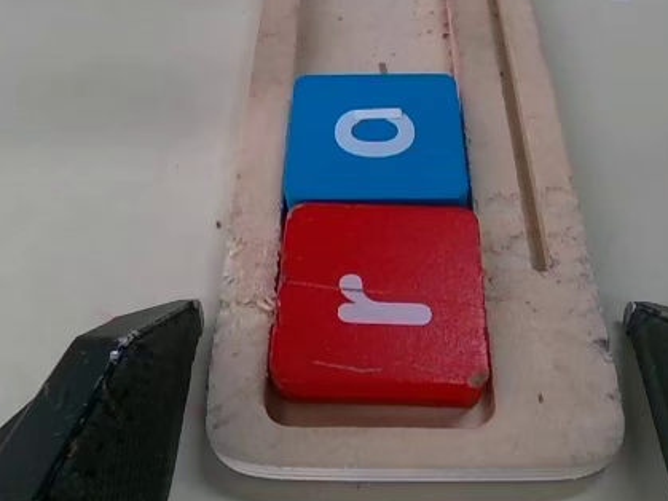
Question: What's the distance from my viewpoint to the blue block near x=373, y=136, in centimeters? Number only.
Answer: 10.6

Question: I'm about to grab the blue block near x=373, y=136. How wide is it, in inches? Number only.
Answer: 1.2

